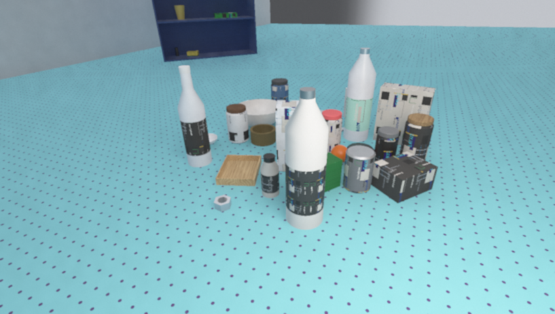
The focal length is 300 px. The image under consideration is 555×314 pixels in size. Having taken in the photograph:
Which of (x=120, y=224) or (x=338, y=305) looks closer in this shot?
(x=338, y=305)

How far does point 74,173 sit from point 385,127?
0.946m

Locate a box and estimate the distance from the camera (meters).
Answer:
(401, 105), 0.967 meters

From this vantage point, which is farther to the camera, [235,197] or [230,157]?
[230,157]

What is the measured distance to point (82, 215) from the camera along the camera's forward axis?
0.733 meters

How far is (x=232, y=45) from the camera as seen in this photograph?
277.3 cm

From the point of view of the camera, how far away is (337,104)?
4.625 feet

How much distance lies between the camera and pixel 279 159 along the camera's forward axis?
2.860 feet

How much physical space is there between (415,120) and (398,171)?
7.30 inches

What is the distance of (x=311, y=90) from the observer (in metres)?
0.549

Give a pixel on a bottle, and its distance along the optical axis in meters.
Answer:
(193, 122), 0.856 meters

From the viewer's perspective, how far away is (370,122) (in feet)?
3.989

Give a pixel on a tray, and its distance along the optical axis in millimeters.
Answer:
(239, 170), 899 millimeters

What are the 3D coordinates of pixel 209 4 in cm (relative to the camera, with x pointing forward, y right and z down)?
(255.8, -59.2, -131.6)

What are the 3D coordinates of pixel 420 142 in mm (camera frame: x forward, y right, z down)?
(848, 410, -42)

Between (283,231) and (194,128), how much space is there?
0.410m

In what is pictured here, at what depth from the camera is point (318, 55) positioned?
8.365 feet

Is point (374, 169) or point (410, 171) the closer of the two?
point (410, 171)

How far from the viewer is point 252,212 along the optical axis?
0.727m

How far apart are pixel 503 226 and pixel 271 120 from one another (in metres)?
0.774
